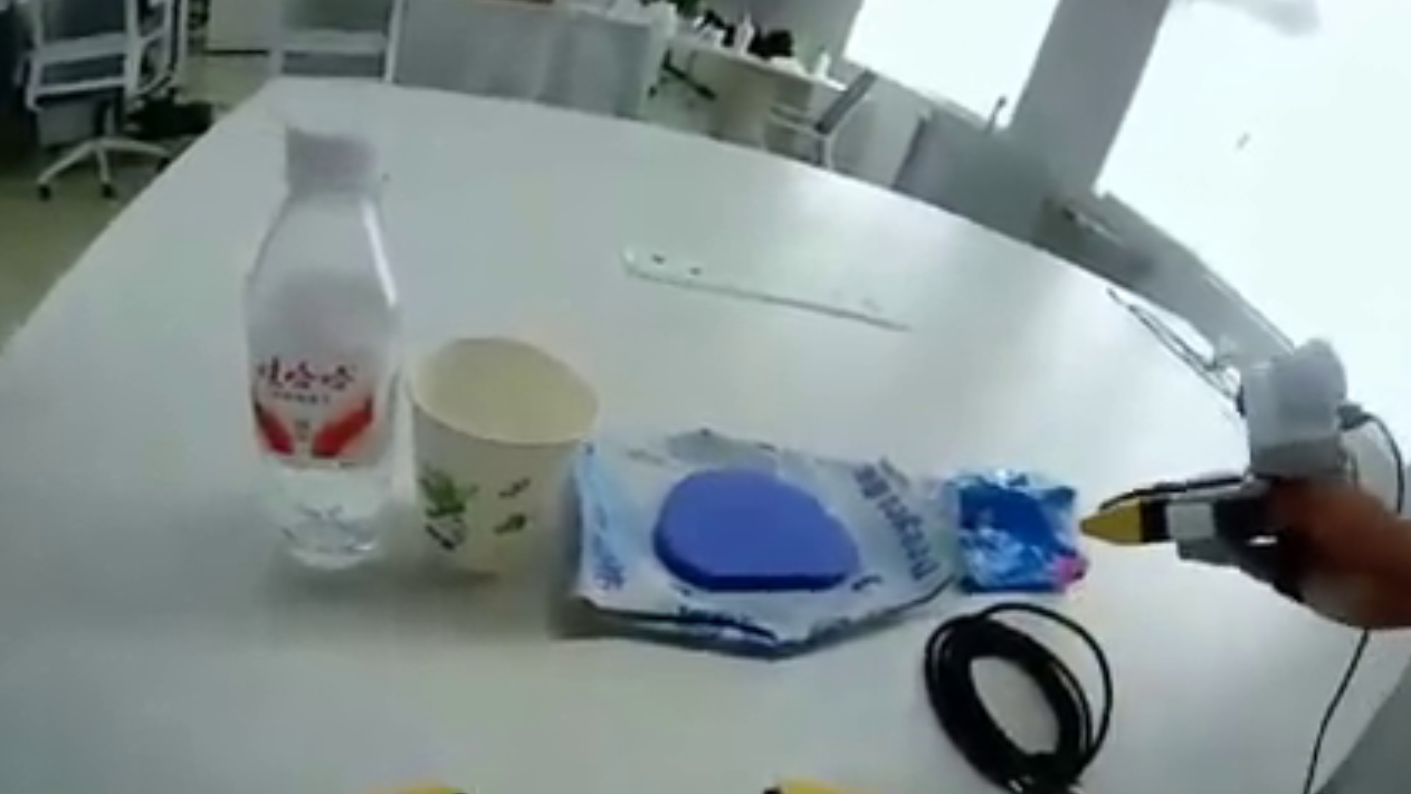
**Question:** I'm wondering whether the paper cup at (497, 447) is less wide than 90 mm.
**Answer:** yes

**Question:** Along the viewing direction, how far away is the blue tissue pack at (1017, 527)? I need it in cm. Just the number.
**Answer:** 42.0

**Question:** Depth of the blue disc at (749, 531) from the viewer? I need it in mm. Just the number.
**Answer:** 347

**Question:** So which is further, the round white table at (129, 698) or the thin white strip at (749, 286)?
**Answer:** thin white strip

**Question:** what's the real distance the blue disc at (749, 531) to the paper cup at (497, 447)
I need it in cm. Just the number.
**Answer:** 15.1

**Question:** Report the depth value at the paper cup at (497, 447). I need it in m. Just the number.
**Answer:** 0.246

